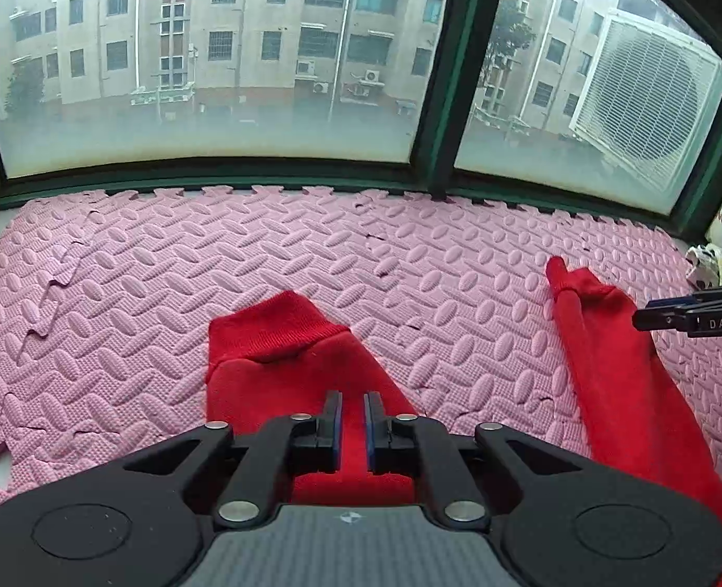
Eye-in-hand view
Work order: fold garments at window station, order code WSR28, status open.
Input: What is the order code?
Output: WSR28
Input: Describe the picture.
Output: A black gripper is held over red fabric on pink foam matting beside windows, with a building and an air conditioner unit outside.
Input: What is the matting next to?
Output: The matting is next to the windows.
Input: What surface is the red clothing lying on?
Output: Pink textured foam matting
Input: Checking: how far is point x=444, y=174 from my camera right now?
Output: 45.8 centimeters
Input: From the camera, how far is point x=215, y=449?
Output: 8.0 centimeters
